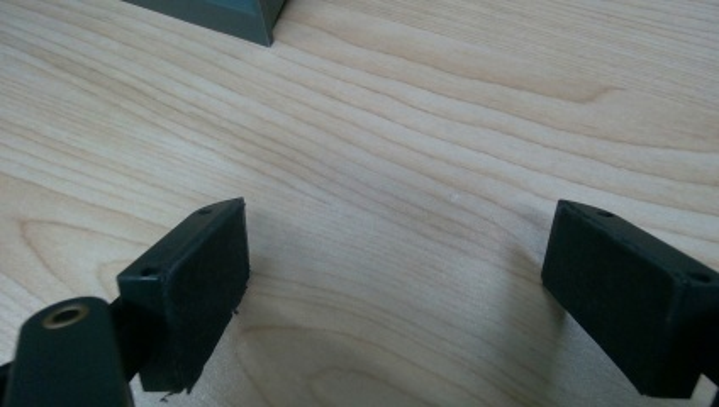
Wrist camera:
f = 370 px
Distance, the rack at pixel 229,17 to the point at 351,133? [inches] Roughly is fine.
It comes to 3 inches.

What's the camera's distance to the rack at pixel 229,17? [inches] Roughly is fine.
Approximately 6 inches.

Which lies at the greater depth: the point at 572,306 or the point at 412,234?
Probably the point at 412,234.

